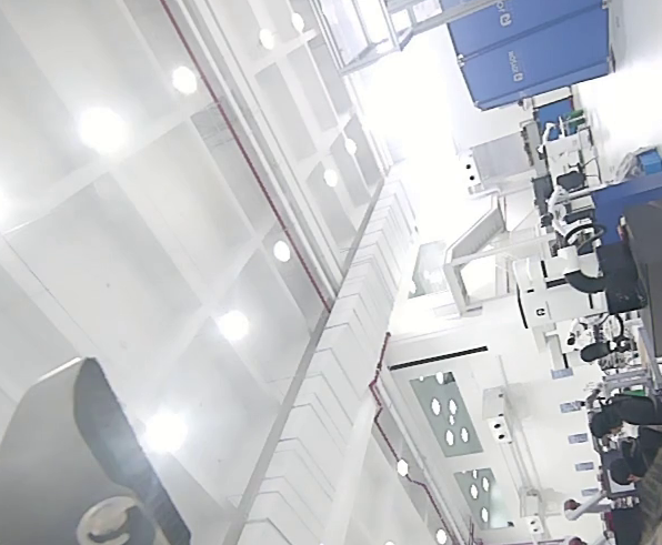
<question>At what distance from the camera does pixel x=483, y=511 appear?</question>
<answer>About 7.09 metres from the camera.</answer>
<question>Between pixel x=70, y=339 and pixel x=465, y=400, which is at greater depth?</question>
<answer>I think pixel x=465, y=400.</answer>
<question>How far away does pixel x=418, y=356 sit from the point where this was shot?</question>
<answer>Somewhere near 7.07 metres.</answer>
